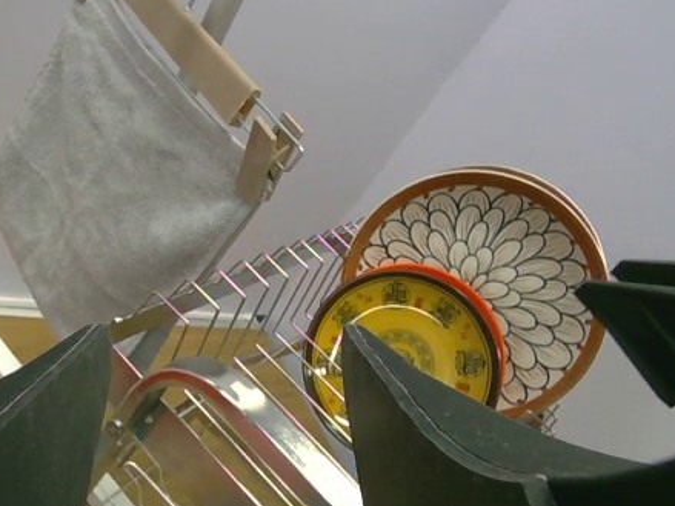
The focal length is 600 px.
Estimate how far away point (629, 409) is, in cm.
69.5
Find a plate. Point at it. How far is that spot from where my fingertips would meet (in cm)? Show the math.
Where the fingertips would meet: pixel (224, 341), depth ≈ 14.9 cm
Plate: pixel (489, 226), depth ≈ 49.6 cm
Ahead = object depth - fingertip depth = 49.6 - 14.9 = 34.7 cm
Right of the fingertips ≈ 20.5 cm
Down from the fingertips ≈ -5.1 cm
Straight-line distance = √(ahead² + right² + down²) = √(34.7² + 20.5² + (-5.1)²) = 40.6 cm
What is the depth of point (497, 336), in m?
0.47
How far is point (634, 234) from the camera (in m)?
0.71
